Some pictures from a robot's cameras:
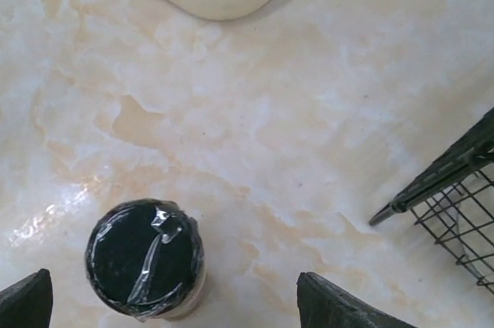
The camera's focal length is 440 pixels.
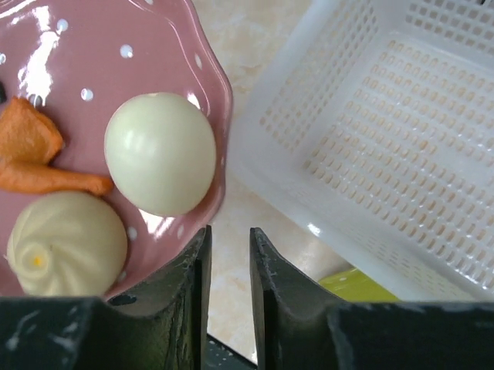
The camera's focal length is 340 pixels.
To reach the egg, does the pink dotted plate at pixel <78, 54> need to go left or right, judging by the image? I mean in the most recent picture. Right.
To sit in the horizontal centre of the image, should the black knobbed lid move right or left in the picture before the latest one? Right.
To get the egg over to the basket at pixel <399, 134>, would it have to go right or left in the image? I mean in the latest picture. Right.
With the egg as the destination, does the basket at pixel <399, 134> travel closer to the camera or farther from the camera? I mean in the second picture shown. Closer.
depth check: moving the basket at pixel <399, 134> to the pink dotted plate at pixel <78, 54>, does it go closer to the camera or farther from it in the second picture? Closer.
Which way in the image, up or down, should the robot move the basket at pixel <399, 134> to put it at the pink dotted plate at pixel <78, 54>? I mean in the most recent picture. Up.
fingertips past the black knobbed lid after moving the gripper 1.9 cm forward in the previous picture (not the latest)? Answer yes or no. Yes.
